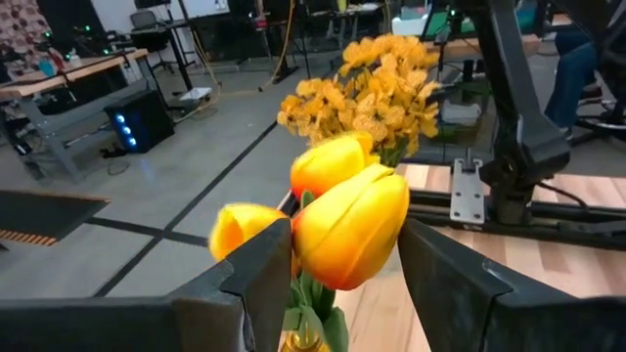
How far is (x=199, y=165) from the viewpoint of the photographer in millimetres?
2777

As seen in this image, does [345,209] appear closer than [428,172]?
Yes

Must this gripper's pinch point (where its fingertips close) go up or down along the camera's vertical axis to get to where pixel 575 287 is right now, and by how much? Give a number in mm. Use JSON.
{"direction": "down", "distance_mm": 119}

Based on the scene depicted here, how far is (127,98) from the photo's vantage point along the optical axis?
3.11 metres

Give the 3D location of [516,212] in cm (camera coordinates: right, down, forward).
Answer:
(29.6, 4.9, 46.3)

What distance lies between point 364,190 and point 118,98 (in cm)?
373.1

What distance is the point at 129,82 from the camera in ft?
11.21

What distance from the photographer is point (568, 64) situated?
1.86m

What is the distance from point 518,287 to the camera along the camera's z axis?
0.06 m

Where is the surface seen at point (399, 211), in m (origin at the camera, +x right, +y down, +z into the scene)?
(0.026, 0.010, 0.101)

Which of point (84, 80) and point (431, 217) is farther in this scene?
point (84, 80)

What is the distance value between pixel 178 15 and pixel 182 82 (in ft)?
3.14

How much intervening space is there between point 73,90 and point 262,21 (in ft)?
7.89

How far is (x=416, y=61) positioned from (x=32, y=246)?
2798mm

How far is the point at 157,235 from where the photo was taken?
2.04 meters

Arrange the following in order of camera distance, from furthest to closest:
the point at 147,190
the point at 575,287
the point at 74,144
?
the point at 74,144
the point at 147,190
the point at 575,287

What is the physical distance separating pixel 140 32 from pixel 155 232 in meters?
2.65

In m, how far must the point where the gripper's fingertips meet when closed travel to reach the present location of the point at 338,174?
0.03

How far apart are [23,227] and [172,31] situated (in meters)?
2.79

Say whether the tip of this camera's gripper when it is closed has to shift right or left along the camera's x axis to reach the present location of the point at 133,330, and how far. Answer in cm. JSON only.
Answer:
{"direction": "left", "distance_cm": 3.1}

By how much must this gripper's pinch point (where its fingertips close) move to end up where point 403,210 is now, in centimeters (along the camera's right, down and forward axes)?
(1.8, -0.9, -0.7)

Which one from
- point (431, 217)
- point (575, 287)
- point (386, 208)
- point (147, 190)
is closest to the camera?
point (386, 208)

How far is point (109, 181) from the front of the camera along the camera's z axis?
2803 mm

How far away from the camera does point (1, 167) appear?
11.127 feet

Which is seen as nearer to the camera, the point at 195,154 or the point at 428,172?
the point at 428,172

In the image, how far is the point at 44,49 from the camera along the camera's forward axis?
114.69 inches

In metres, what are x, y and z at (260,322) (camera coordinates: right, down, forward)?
(-0.012, 0.031, 0.069)
